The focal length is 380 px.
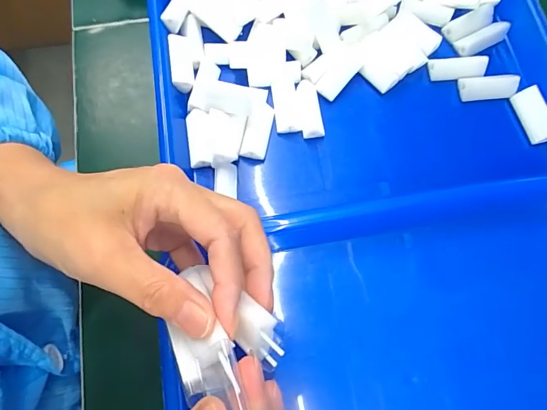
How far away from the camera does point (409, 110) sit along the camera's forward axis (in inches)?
12.91

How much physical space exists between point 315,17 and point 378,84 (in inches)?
3.10

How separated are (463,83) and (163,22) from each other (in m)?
0.257

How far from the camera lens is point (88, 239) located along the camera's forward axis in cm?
17.2

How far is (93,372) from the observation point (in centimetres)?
28.9

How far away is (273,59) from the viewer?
32.1cm

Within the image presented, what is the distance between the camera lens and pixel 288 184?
303 millimetres

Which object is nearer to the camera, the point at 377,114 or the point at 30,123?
the point at 30,123

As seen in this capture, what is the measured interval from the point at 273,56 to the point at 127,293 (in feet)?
0.752

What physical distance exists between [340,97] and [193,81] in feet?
0.405

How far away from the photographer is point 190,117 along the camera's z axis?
0.314 m

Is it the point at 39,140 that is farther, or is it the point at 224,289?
the point at 39,140

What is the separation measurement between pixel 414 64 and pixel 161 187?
0.813ft

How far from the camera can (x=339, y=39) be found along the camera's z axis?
0.330 m

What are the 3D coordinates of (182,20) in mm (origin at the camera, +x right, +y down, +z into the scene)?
(-78, -157, 326)

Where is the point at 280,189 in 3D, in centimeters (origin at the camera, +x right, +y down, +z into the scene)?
(0.6, -1.2, 30.3)

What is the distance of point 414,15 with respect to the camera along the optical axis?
336 millimetres

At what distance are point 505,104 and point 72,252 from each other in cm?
34.3

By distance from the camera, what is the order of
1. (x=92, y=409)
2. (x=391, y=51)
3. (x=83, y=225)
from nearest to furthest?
(x=83, y=225) < (x=92, y=409) < (x=391, y=51)

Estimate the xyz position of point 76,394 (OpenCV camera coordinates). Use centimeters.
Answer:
(-14.6, 14.0, 28.2)

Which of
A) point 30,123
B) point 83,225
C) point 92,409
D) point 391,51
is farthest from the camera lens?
point 391,51

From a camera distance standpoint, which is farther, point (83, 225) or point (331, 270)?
point (331, 270)

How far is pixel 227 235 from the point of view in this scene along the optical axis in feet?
0.595
